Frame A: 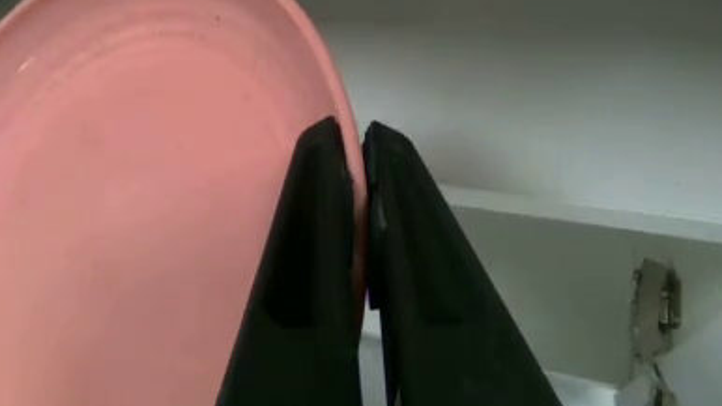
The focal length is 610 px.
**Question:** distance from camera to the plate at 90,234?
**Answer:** 162 millimeters

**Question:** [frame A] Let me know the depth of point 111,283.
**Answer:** 157 millimeters

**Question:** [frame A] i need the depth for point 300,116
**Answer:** 134 millimeters

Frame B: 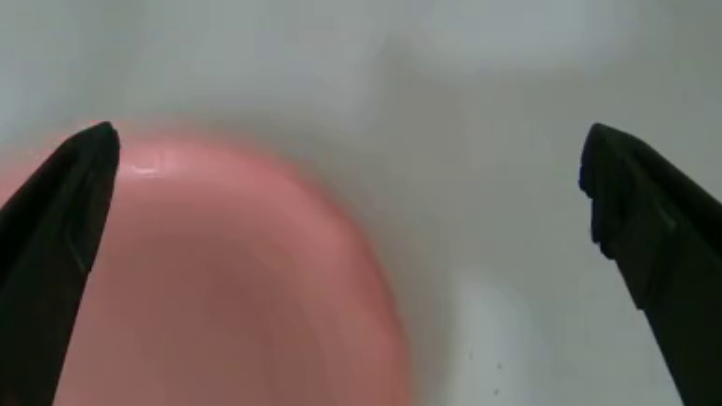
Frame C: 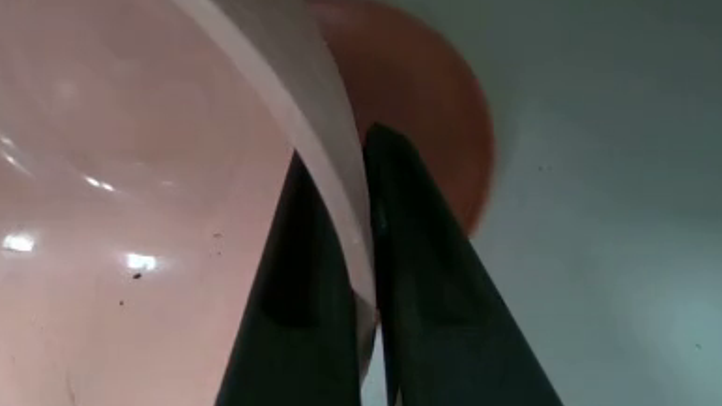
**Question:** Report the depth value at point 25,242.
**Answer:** 155 millimeters

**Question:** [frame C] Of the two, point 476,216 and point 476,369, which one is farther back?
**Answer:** point 476,216

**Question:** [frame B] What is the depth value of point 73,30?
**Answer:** 294 millimeters

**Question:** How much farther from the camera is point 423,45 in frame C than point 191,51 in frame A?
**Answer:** 83 millimeters

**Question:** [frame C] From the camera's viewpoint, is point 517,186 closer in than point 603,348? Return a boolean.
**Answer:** false

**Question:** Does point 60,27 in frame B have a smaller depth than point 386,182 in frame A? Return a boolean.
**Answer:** false

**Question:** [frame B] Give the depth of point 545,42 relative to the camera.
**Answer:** 289 millimeters

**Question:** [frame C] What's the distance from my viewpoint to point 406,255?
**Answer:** 87 millimeters

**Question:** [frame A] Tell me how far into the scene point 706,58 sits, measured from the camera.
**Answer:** 259 millimeters

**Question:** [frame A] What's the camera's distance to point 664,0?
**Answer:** 274 millimeters

